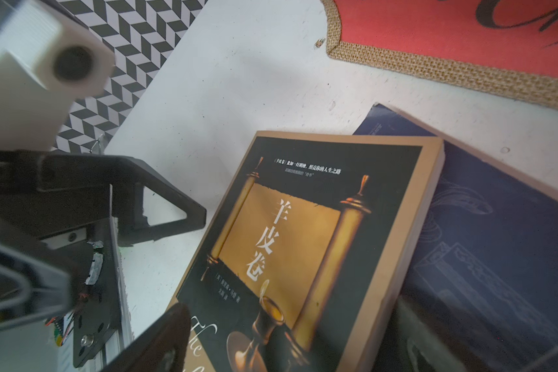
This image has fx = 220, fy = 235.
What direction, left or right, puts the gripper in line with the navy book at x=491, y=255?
Right

